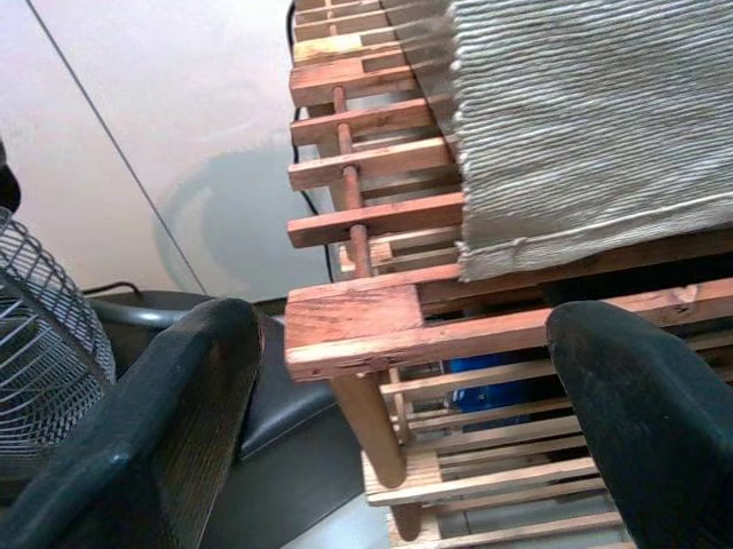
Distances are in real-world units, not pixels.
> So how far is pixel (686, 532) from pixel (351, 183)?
21.3 centimetres.
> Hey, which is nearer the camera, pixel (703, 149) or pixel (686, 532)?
Pixel (686, 532).
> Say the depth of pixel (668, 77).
12.1 centimetres.
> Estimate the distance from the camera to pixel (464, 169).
13.2 centimetres.
